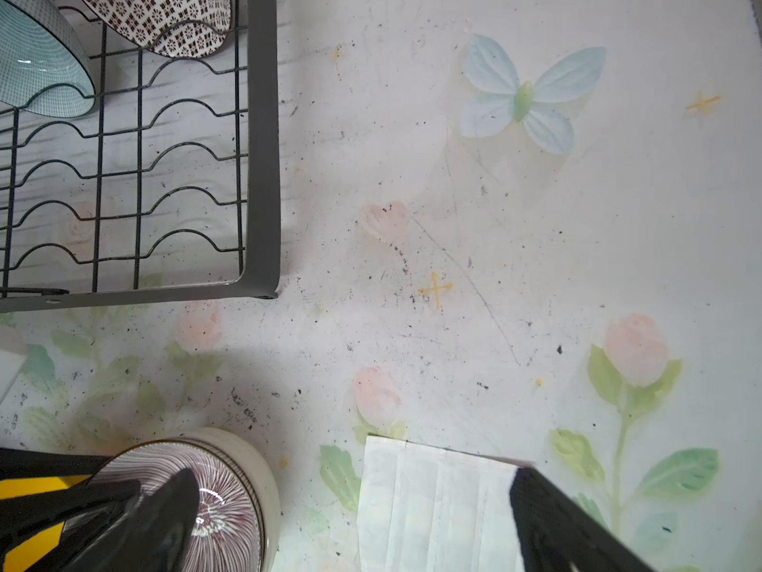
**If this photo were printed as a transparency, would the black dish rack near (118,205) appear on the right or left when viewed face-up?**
left

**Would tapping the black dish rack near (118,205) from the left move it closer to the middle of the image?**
yes

